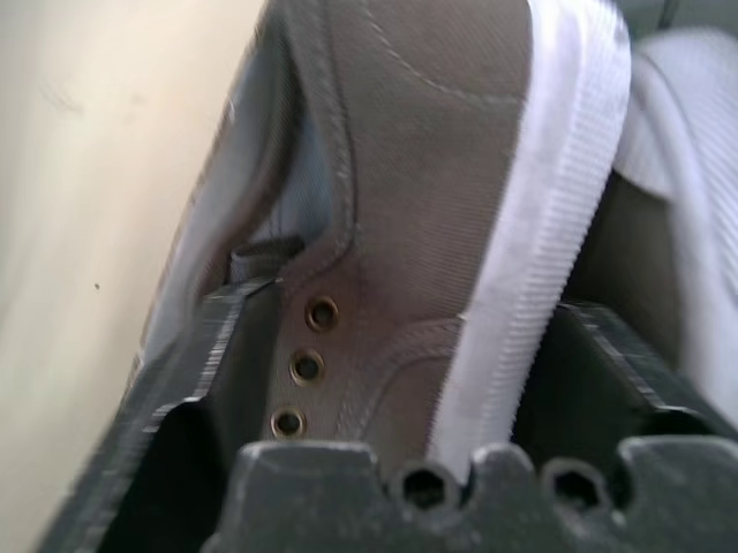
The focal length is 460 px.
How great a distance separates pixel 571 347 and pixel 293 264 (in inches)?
2.26

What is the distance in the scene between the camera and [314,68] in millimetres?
86

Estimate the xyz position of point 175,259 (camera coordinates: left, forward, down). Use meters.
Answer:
(0.044, 0.106, -0.003)

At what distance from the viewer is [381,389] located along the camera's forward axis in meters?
0.097

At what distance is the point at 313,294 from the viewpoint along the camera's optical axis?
0.101 meters

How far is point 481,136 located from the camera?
82 mm

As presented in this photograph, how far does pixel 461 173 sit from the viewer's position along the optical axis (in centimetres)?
8.1

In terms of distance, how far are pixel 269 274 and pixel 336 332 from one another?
0.021 metres

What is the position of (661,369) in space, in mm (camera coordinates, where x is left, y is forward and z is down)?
(-43, 65, 14)

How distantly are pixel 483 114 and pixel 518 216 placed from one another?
0.062ft

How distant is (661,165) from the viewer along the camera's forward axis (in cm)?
8.0

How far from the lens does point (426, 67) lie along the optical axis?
0.084 metres

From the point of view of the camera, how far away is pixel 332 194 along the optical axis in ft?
0.301

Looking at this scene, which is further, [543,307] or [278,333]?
[278,333]

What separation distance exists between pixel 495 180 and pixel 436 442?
51mm

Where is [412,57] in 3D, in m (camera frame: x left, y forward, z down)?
(-0.009, 0.084, -0.040)

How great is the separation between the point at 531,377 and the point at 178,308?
79mm

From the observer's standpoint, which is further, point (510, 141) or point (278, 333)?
point (278, 333)

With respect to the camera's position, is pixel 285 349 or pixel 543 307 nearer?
pixel 543 307

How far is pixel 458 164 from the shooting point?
3.26 inches
